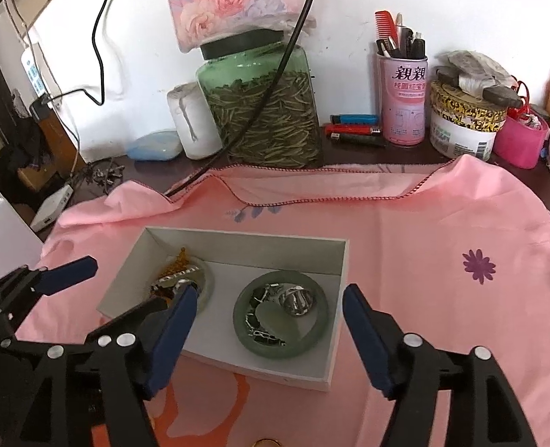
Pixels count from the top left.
The white spool @ (193,122) is how far from the camera (cm)? Digits only.
34.6
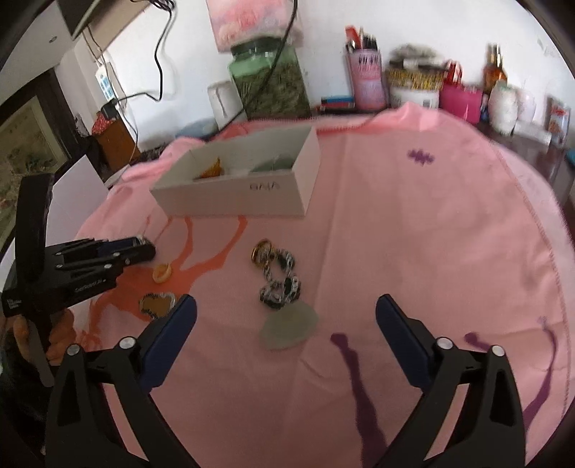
The point at (404,281) is how far from the camera (cm)? Digits only.
12.6
